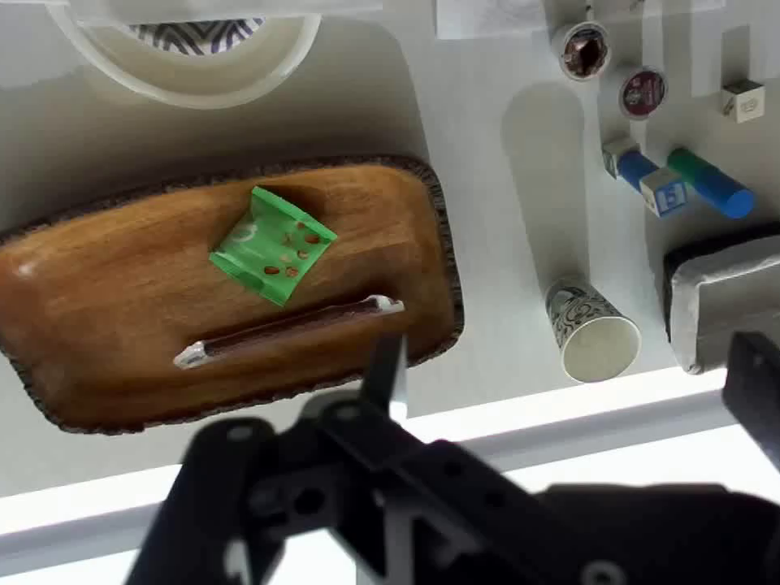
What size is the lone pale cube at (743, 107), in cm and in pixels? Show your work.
Actual size ≈ 4.2 cm
Edges: (743, 80), (743, 122)
Apparent size = 122 - 80 = 42 px
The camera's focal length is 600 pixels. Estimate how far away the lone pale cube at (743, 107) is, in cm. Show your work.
Distance from the camera = focal length * actual size / apparent size = 600 * 4.2 / 42 = 60.0 cm
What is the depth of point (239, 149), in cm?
57.2
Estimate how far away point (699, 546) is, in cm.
8.5
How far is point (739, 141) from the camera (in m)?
0.649
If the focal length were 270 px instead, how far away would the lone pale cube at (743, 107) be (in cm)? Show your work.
Distance from the camera = focal length * actual size / apparent size = 270 * 4.2 / 42 = 27.0 cm
